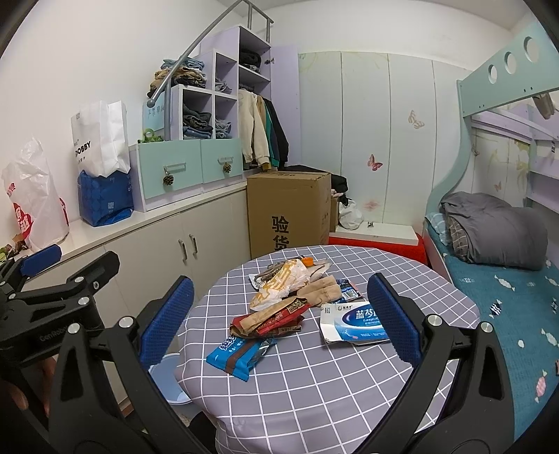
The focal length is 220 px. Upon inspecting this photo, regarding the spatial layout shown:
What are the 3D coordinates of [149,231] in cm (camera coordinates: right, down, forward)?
(-50.8, 6.0, 71.8)

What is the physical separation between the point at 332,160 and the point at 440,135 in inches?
38.09

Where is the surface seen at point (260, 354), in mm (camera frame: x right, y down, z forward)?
(-28, 197, 258)

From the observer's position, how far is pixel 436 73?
1117mm

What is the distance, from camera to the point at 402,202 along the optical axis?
157.5 cm

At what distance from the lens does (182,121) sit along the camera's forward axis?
938 mm

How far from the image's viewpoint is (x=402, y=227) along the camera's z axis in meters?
1.572

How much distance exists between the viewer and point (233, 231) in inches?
48.91

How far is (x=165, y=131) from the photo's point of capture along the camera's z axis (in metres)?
0.874

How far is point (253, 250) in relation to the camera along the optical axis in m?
1.395

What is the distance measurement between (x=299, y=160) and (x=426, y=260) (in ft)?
4.232

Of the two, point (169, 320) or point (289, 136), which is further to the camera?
point (289, 136)

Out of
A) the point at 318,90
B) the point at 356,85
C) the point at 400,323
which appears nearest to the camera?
the point at 400,323

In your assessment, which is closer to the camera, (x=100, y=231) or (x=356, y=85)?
(x=100, y=231)

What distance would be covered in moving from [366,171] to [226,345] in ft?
5.452

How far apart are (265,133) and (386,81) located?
1088 mm

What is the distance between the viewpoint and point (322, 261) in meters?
0.494

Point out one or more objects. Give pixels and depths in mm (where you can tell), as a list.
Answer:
- bunk bed (486, 294)
- yellow-white bag (280, 288): 381 mm
- grey checked cloth (314, 384): 220 mm
- blue snack wrapper (238, 354): 255 mm
